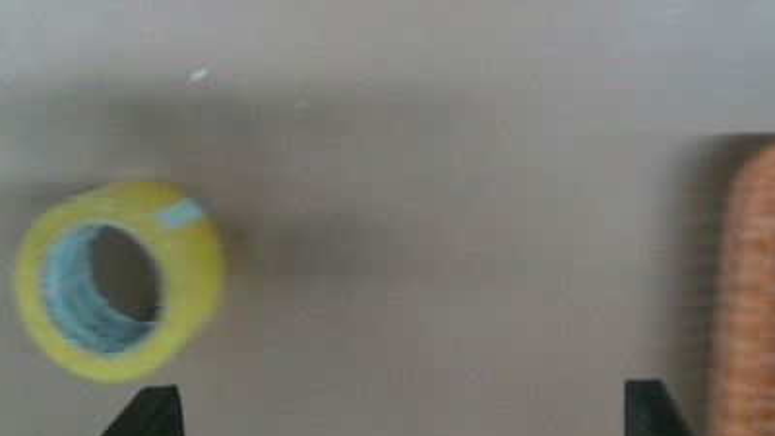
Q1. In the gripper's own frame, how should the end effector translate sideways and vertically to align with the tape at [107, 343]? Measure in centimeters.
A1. 18.6 centimeters left, then 9.7 centimeters down

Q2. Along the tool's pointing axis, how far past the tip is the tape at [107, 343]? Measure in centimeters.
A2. 25.5 centimeters

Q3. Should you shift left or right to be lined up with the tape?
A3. Left

